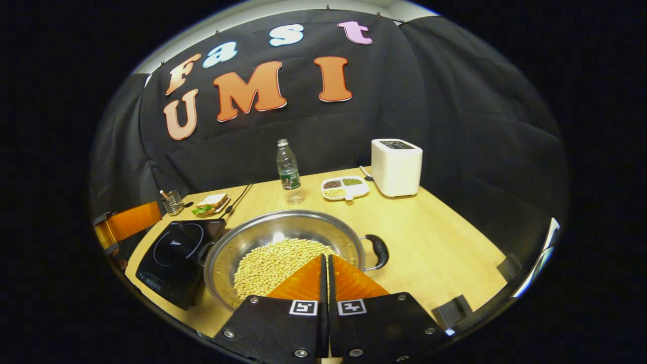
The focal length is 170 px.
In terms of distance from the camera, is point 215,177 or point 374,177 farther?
point 215,177

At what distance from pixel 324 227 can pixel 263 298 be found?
22.6 cm

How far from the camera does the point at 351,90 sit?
0.636 meters

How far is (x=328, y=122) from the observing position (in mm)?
697

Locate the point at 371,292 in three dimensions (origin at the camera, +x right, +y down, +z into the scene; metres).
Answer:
(0.029, 0.074, 0.077)

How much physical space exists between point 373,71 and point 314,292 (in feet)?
3.023

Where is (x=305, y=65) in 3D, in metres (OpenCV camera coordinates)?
(-0.093, -0.635, 0.551)

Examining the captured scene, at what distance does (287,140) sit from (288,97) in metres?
0.233

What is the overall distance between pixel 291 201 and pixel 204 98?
740 millimetres

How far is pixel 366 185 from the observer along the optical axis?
0.517 metres

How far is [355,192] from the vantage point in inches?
19.15

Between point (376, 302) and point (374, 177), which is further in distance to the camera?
point (374, 177)

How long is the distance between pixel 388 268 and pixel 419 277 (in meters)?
0.062

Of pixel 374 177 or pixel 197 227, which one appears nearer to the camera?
pixel 197 227

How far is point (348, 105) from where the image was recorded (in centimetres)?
67.0

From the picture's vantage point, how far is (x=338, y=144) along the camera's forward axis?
2.471 feet

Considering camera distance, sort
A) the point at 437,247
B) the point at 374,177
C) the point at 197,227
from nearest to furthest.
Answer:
the point at 437,247
the point at 197,227
the point at 374,177

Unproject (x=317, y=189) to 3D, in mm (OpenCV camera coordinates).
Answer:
(-26, 15, 571)

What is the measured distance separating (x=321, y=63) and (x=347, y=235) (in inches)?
31.73

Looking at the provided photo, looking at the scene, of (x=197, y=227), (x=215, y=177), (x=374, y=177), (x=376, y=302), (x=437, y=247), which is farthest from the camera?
(x=215, y=177)

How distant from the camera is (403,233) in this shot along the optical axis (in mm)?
313

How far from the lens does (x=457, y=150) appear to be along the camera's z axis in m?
0.610

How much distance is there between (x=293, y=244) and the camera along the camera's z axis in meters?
0.290
